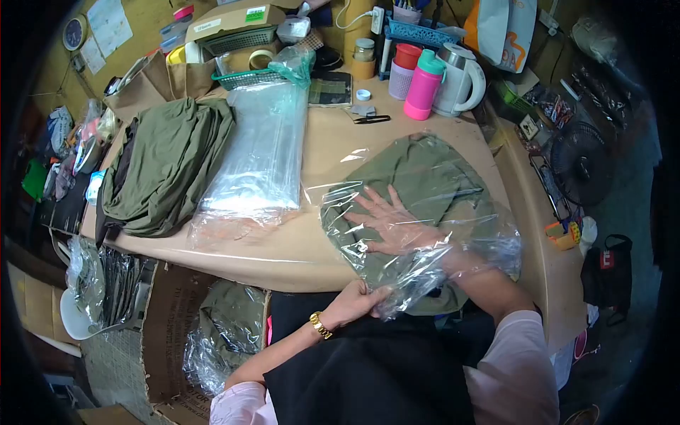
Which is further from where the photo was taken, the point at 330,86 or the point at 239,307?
the point at 239,307

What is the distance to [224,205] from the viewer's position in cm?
42.2

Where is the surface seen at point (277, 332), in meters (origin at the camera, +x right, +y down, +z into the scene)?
(-0.131, 0.256, 0.416)

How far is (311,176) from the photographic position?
1.497 ft

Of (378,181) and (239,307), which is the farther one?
(239,307)

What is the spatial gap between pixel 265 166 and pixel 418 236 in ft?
1.138

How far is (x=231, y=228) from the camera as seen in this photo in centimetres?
39.3

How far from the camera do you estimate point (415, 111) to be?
0.519m

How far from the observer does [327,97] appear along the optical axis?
0.560 metres

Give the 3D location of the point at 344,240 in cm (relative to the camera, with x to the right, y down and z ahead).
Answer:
(1.3, 4.2, 37.6)

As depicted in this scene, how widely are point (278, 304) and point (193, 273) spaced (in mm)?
495

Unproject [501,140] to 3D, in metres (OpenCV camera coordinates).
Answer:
(0.605, -0.277, 0.594)

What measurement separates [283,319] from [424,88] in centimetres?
63.6

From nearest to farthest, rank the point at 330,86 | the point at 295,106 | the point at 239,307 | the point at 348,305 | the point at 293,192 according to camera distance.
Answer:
the point at 348,305 < the point at 293,192 < the point at 295,106 < the point at 330,86 < the point at 239,307

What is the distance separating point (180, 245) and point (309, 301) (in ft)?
0.963

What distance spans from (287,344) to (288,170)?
1.114ft

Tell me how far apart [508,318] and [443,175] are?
0.325 metres

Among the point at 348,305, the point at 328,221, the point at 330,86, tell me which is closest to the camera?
the point at 348,305

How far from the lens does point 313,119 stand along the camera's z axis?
533mm

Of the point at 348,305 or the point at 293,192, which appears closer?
the point at 348,305

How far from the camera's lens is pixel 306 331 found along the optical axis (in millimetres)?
305

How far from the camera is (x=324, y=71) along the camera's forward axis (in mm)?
632

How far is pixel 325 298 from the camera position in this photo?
0.420 metres
